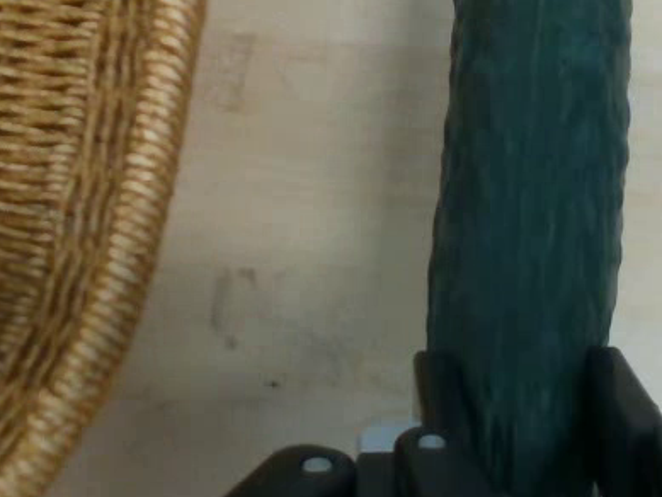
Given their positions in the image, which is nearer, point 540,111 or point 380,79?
point 540,111

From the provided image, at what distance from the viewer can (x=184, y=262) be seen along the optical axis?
11.07 inches

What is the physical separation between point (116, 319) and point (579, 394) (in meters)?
0.09

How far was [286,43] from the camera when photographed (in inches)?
11.65

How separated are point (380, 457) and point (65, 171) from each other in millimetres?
158

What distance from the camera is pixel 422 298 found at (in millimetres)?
273

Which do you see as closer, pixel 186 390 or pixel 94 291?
pixel 94 291

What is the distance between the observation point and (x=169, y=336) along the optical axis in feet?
0.91

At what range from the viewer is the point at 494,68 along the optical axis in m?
0.20

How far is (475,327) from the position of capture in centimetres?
19.0

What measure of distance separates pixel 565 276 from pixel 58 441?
0.10 m

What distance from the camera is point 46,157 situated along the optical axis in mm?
285

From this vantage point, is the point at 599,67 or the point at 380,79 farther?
the point at 380,79

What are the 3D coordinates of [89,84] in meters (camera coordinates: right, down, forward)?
(-0.066, -0.045, 0.288)

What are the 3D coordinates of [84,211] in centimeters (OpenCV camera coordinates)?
(-6.6, -1.0, 27.9)

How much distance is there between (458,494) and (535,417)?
2.31 inches

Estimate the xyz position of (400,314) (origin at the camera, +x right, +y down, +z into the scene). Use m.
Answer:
(0.019, 0.017, 0.273)

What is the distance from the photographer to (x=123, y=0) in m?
0.29

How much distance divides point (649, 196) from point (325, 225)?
0.286 ft

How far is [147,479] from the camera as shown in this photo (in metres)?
0.27

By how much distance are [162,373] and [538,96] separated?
5.07 inches
